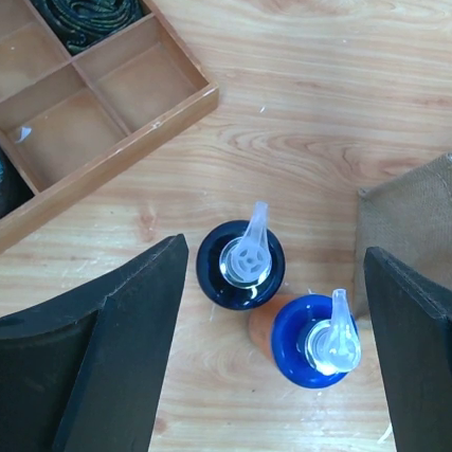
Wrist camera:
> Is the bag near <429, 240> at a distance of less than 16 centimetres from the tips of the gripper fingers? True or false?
False
